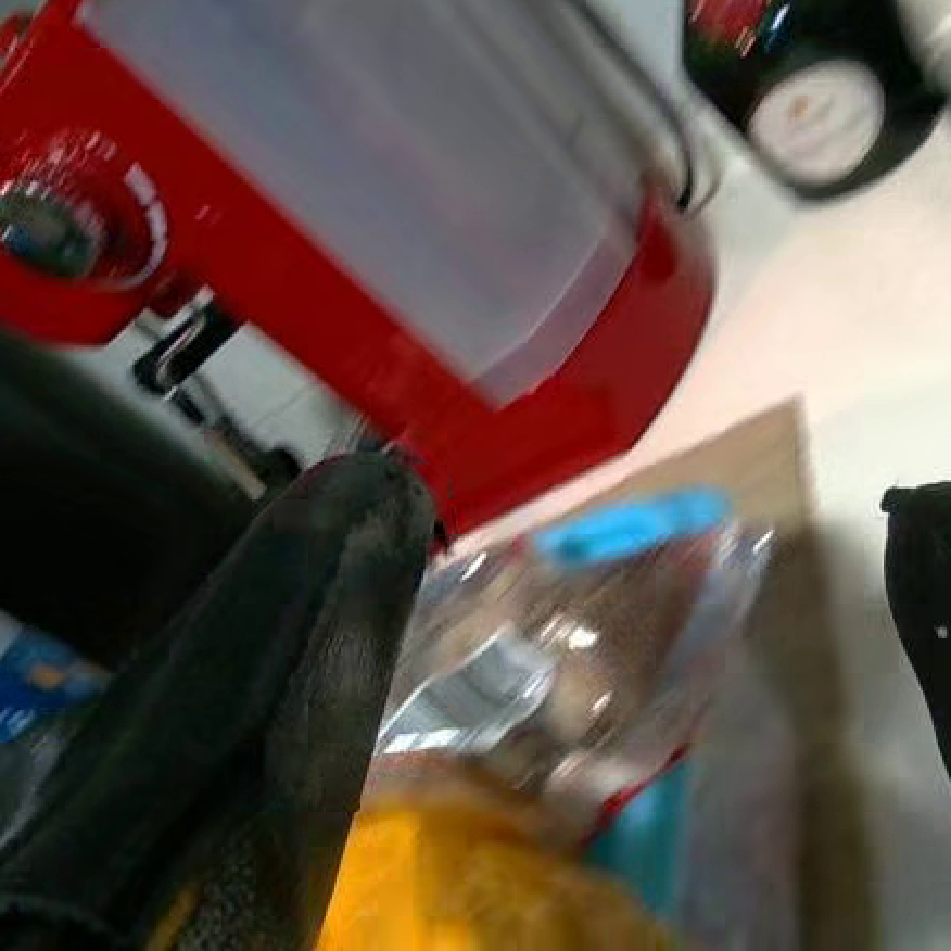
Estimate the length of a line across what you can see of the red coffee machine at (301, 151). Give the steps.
Real span ≈ 29.4 cm
Edge pixels: (25, 23), (698, 336)
Apparent span = √((698 − 25)² + (336 − 23)²) = 742 px
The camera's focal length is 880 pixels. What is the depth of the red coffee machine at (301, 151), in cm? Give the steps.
Distance from the camera = focal length × real span ÷ apparent span = 880 × 29.4 ÷ 742 = 34.9 cm
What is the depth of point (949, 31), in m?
0.43
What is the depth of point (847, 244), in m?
0.39
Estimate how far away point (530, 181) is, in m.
0.37
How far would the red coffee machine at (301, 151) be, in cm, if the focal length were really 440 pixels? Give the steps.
Distance from the camera = focal length × real span ÷ apparent span = 440 × 29.4 ÷ 742 = 17.4 cm
